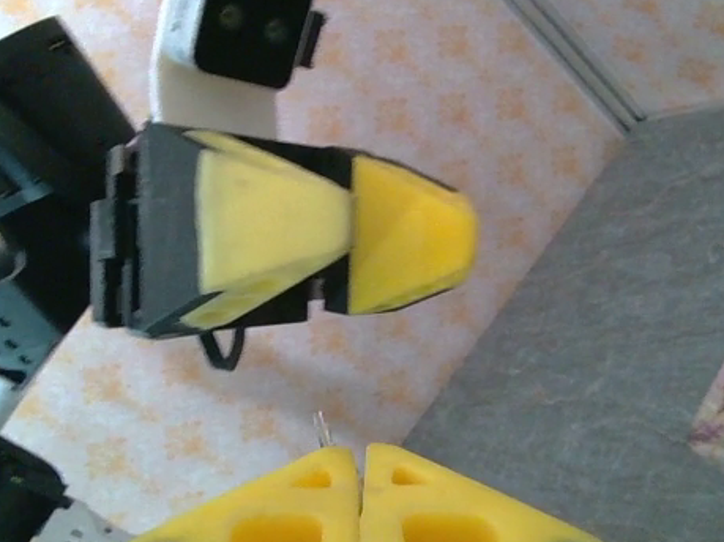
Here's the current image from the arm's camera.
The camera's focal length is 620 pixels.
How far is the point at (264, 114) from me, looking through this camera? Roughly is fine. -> 227 millimetres
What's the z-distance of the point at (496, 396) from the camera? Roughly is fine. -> 731 millimetres
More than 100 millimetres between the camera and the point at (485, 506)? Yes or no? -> no
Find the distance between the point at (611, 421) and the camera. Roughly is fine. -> 571 millimetres
